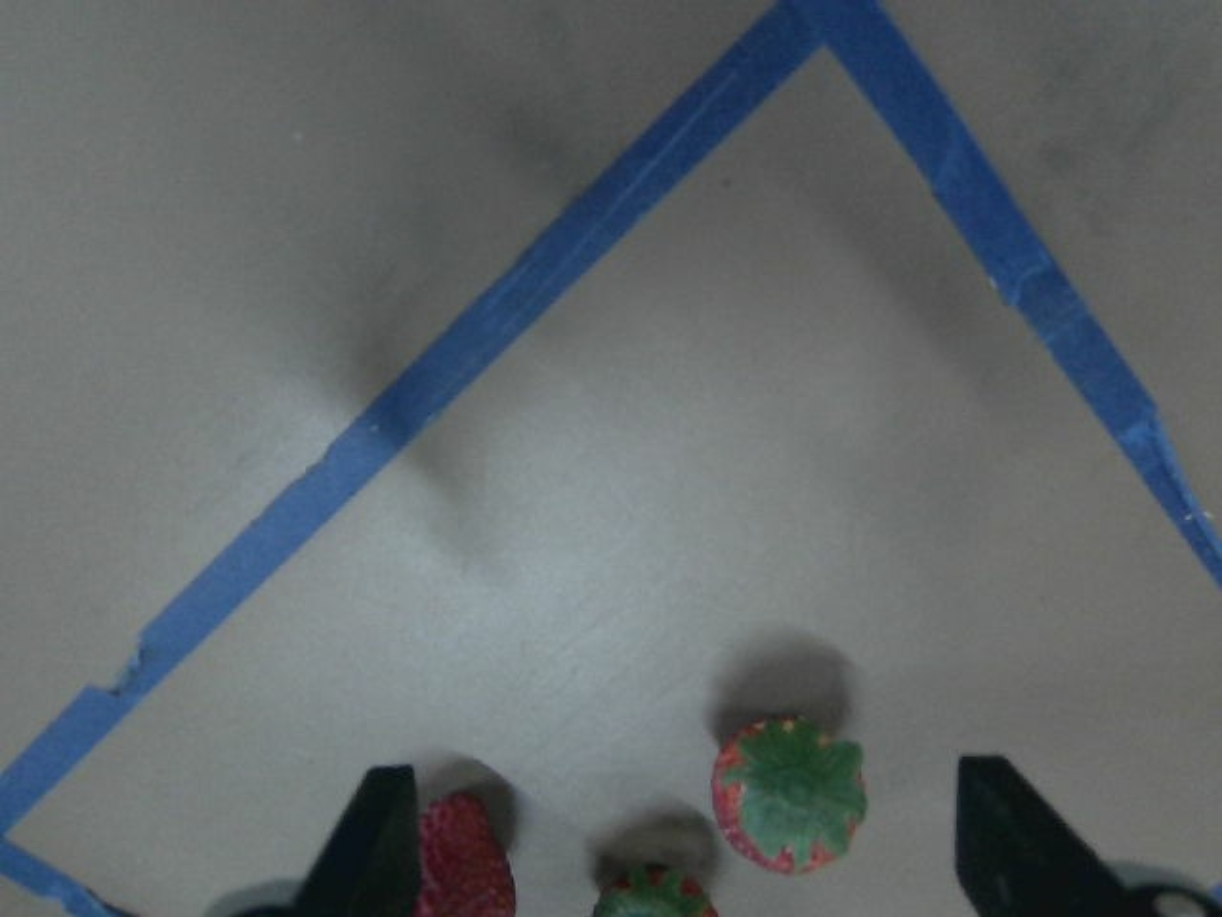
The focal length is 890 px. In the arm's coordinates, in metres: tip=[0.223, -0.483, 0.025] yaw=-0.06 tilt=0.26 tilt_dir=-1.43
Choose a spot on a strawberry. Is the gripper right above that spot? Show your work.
Strawberry: at (787, 791)
Going straight down, the gripper lands at: (664, 682)
Error right in the image ≈ 0.022 m
Error up in the image ≈ -0.010 m
Image right, in the arm's axes = (cos(yaw), sin(yaw)) = (cos(-0.06), sin(-0.06)) = (0.998, -0.060)
Image up, in the arm's axes = (-sin(yaw), cos(yaw)) = (0.060, 0.998)
Move = error right × image right + error up × image up = 0.022 × (0.998, -0.060) + (-0.010) × (0.060, 0.998) = (0.021, -0.011) m
New position = tip + move = (0.223, -0.483) + (0.021, -0.011) = (0.244, -0.494) m
Distance to move = √(0.021² + (-0.011)²) = 0.024 m
Lined up (within 0.02 m)? 0.024 ≥ 0.02, so no
